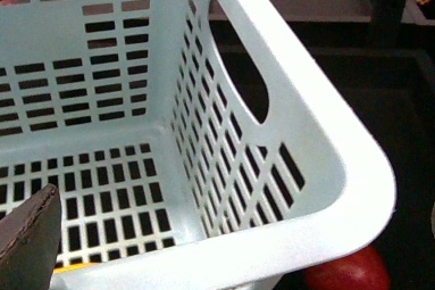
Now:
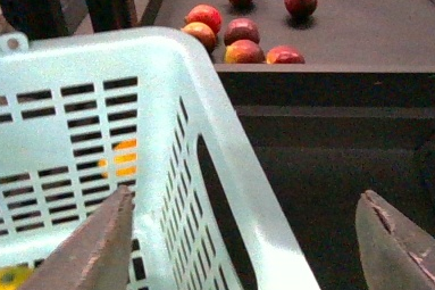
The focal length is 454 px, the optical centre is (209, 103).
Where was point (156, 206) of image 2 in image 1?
[167, 111]
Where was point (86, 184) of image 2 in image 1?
[99, 82]
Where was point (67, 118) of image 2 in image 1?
[82, 4]
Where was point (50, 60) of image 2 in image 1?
out of view
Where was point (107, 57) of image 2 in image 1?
out of view
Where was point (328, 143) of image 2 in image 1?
hidden
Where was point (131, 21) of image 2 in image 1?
out of view
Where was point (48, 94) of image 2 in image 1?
out of view
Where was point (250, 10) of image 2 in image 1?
out of view
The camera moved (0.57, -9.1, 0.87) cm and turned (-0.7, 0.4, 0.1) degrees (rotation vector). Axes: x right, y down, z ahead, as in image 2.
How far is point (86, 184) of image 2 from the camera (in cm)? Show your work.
Match in image 1: (99, 82)
Lens distortion: small
Without the rotation = (99, 82) rotated by (0.7, -0.4, -0.1) degrees = (96, 77)
Disparity in y = 77 - 184 = -107 px
Pixels from centre = 77 - 103 = -26 px
Depth = (focal length × move down - pixels from centre × move ahead) / disparity = (454 × (-9.1) - (-26) × 0.87) / (-107) = (-4131.4 - (-22.62)) / (-107) = -4108.78 / (-107) = 38.4 cm
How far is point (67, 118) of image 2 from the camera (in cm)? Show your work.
Match in image 1: (82, 4)
Lens distortion: small
Without the rotation = (82, 4) rotated by (0.7, -0.4, -0.1) degrees = (78, -2)
Disparity in y = -2 - 118 = -120 px
Pixels from centre = -2 - 103 = -105 px
Depth = (focal length × move down - pixels from centre × move ahead) / disparity = (454 × (-9.1) - (-105) × 0.87) / (-120) = (-4131.4 - (-91.35)) / (-120) = -4040.05 / (-120) = 33.7 cm
